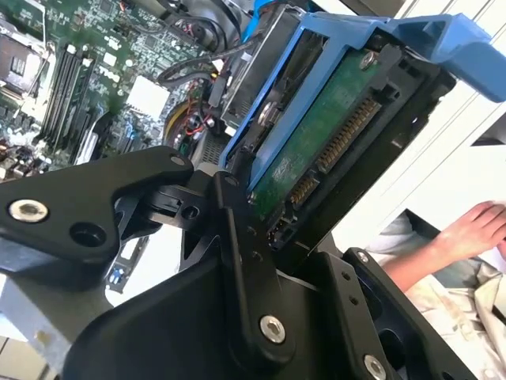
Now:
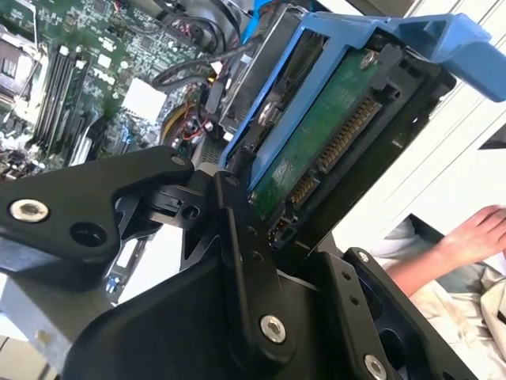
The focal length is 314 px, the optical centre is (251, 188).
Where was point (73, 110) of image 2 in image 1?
[79, 106]
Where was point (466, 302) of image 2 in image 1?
[461, 297]
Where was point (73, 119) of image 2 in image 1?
[78, 116]
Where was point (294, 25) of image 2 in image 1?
[293, 25]
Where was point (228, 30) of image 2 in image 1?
[229, 29]
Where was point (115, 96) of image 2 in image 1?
[119, 93]
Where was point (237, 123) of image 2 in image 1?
[238, 119]
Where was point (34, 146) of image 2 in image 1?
[41, 141]
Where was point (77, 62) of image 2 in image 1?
[84, 60]
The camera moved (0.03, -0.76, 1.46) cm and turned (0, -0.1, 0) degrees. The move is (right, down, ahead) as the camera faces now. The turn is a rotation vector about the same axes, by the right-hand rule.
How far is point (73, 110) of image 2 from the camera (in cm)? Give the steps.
In image 1: (79, 106)
Lens distortion: small
Corrected for the turn = (79, 106) rotated by (0, 0.1, 0) degrees = (80, 106)
Parallax in x = 80 - 73 = 7 px, too small to triangulate
Depth ≈ 40.5 cm
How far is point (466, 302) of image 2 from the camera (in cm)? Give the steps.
In image 1: (461, 297)
Lens distortion: small
Corrected for the turn = (461, 297) rotated by (0, 0.1, 0) degrees = (462, 297)
Parallax in y = 297 - 302 = -5 px, too small to triangulate
Depth ≈ 78.6 cm
